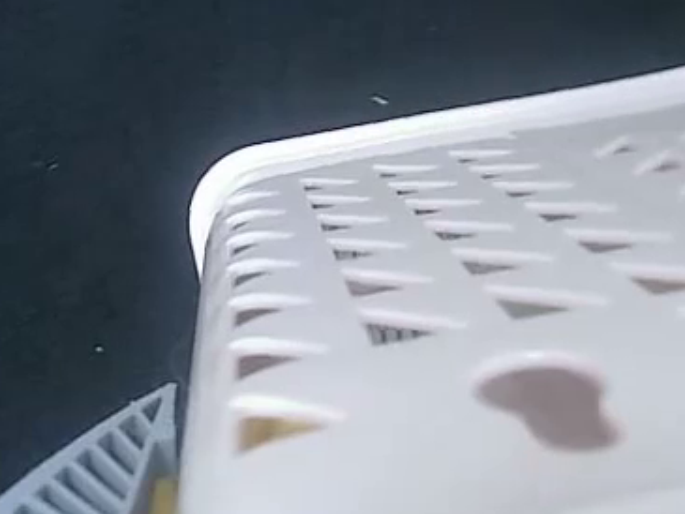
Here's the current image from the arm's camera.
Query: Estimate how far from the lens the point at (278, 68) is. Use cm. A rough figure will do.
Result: about 21 cm
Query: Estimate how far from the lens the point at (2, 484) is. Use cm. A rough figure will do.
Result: about 20 cm
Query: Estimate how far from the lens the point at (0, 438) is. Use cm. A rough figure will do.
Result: about 20 cm
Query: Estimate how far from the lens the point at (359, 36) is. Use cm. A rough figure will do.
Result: about 21 cm
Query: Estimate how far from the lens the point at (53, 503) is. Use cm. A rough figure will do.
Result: about 10 cm
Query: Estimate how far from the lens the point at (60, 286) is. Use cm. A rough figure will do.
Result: about 20 cm
